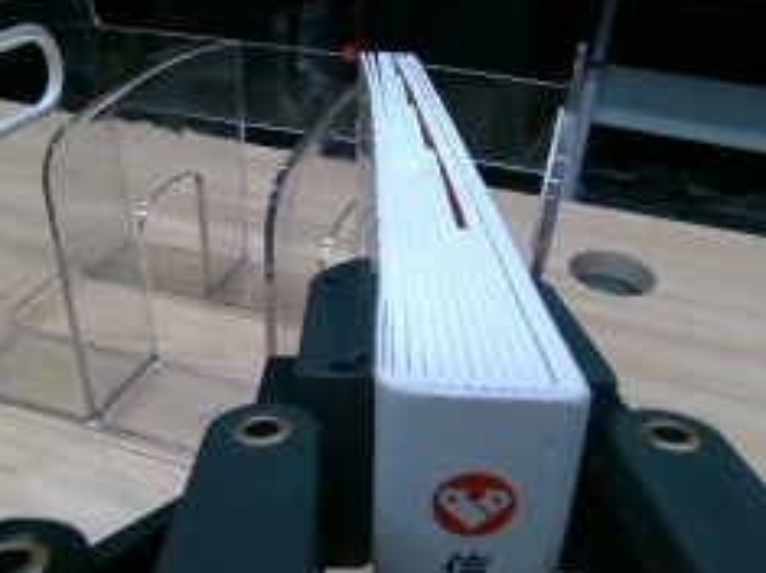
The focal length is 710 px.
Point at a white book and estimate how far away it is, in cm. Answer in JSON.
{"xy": [480, 398], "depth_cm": 6.7}
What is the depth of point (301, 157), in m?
0.220
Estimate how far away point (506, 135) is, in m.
0.313
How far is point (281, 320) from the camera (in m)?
0.233
